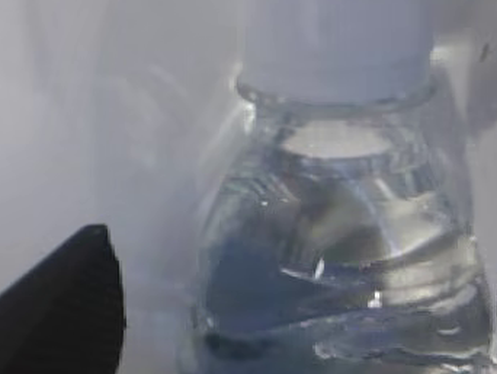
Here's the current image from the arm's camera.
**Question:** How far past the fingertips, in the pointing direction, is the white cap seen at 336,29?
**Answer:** Looks like 3.8 cm.

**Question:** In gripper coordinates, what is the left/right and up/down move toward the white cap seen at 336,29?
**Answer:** Shift 0.7 cm to the right and 2.5 cm up.

